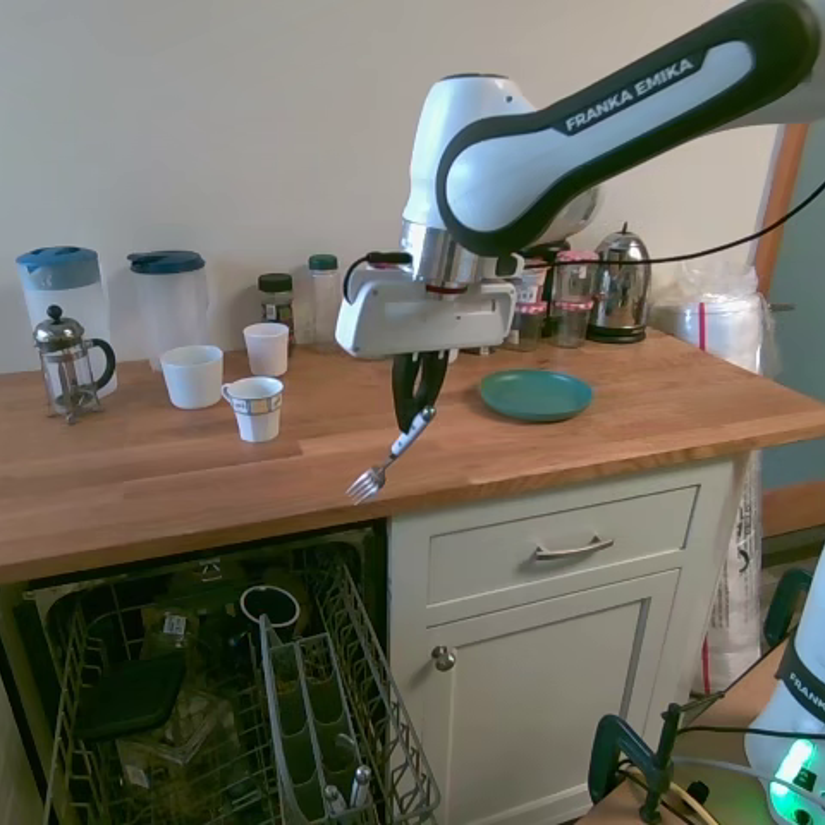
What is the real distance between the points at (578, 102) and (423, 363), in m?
0.300
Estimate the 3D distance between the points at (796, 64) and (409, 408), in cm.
42.5
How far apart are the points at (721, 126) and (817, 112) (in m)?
0.071
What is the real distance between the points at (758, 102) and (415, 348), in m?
0.343
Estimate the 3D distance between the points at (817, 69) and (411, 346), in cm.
37.2
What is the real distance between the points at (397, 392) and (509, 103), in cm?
29.1
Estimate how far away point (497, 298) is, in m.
0.700
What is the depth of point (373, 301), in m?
0.622
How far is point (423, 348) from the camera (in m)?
0.678
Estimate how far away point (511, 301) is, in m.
0.705
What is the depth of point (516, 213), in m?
0.484
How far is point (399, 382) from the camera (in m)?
0.706
